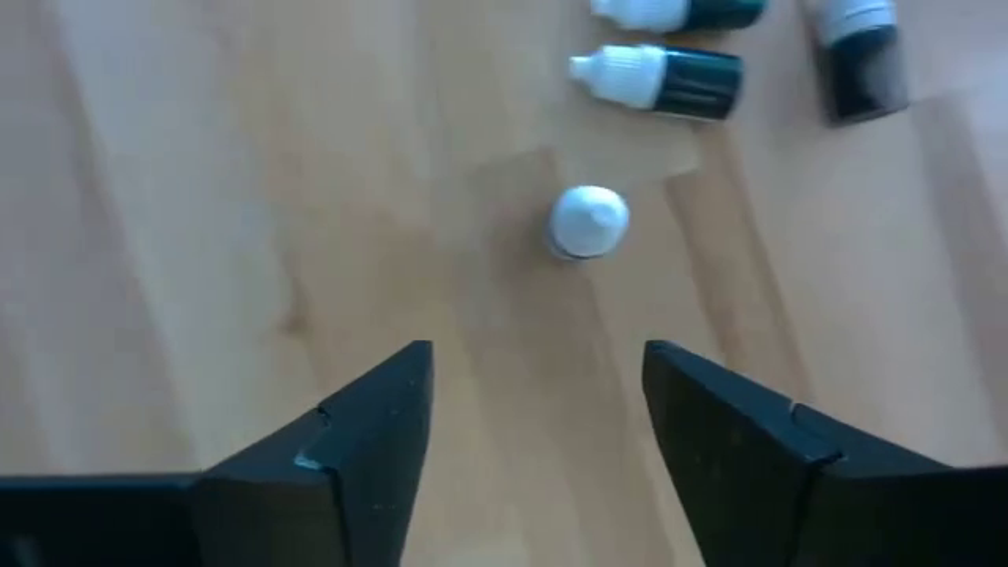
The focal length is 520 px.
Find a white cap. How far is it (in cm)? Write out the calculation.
Pixel: (621, 71)
Edge pixels: (570, 77), (663, 77)
Apparent size = 663 - 570 = 93 px
Physical size: about 2.6 cm
Distance = focal length * physical size / apparent size = 520 * 2.6 / 93 = 14.5 cm
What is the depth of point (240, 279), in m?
0.156
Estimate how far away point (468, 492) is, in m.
0.160
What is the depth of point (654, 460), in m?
0.161
